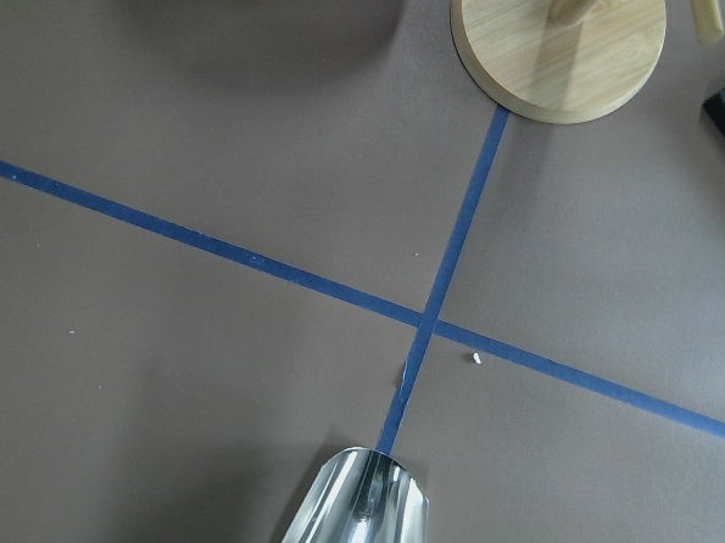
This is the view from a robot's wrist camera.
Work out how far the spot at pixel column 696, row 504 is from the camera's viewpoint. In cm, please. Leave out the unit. 37.7
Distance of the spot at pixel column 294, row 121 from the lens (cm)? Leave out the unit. 37.7
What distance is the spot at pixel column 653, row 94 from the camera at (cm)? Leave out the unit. 39.7
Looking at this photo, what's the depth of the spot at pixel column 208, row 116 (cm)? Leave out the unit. 37.3
